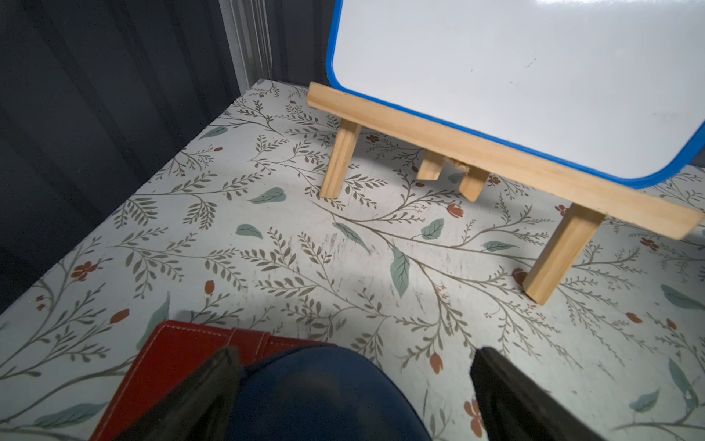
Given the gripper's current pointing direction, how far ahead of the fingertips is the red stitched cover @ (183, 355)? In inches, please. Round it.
Something like 1 in.
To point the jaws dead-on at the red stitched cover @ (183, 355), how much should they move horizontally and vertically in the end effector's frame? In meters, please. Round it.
The in-plane displacement from the gripper axis to the red stitched cover @ (183, 355) amounts to 0.09 m left and 0.03 m down.
